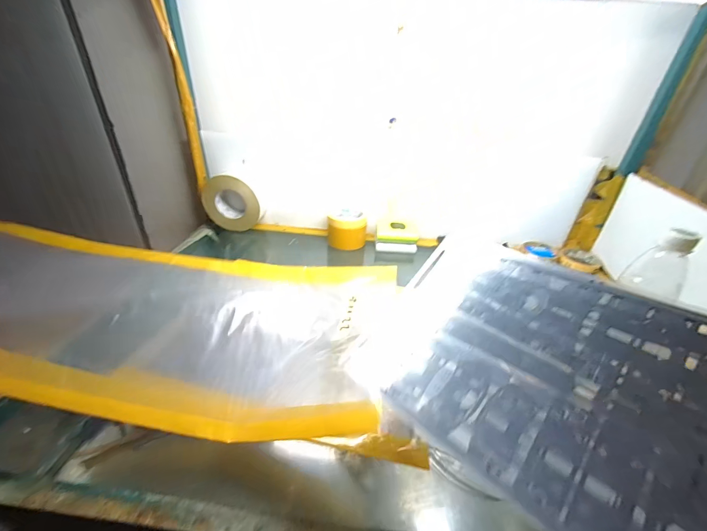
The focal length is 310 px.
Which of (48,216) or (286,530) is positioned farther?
(48,216)

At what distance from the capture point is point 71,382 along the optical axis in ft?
1.03

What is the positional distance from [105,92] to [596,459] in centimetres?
112.8

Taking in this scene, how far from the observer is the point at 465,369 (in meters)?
0.30

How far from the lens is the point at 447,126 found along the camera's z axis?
0.77 metres

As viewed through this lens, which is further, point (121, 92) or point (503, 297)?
point (121, 92)

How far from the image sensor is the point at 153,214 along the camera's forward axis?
0.96 metres

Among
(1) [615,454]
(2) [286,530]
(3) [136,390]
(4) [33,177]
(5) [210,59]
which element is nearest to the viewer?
(1) [615,454]

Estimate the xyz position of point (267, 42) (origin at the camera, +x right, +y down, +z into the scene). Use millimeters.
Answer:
(-222, -572, 790)

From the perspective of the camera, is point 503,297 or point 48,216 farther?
point 48,216

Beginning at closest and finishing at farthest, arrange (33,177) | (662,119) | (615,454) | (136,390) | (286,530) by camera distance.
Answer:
(615,454)
(286,530)
(136,390)
(662,119)
(33,177)

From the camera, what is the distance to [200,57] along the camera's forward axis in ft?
2.42

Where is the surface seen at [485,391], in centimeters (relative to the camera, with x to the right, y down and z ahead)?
(12.0, 11.4, 27.8)

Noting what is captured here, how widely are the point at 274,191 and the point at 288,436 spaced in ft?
2.37

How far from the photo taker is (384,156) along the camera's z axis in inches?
33.32

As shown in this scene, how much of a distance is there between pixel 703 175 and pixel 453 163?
581mm

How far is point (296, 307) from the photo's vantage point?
0.44 m

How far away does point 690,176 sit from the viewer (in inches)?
30.24

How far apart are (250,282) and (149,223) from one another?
717mm

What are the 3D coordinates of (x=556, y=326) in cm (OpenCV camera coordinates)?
(19.9, 5.9, 30.0)

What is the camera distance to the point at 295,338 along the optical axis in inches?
15.65

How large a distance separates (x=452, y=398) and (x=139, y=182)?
1.01 metres

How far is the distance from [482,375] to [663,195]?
59.2 centimetres
